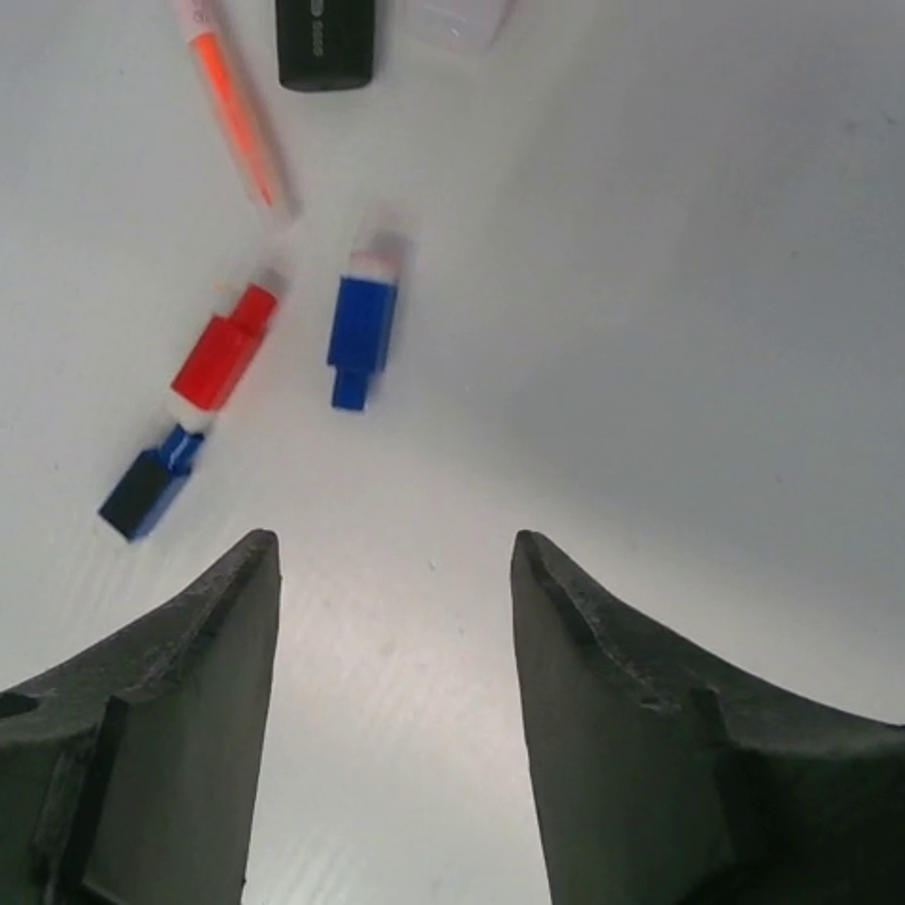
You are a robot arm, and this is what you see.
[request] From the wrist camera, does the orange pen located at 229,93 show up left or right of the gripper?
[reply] left
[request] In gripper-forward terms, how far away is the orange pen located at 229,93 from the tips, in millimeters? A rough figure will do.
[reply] 124
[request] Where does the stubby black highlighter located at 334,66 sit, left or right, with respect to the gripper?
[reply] left
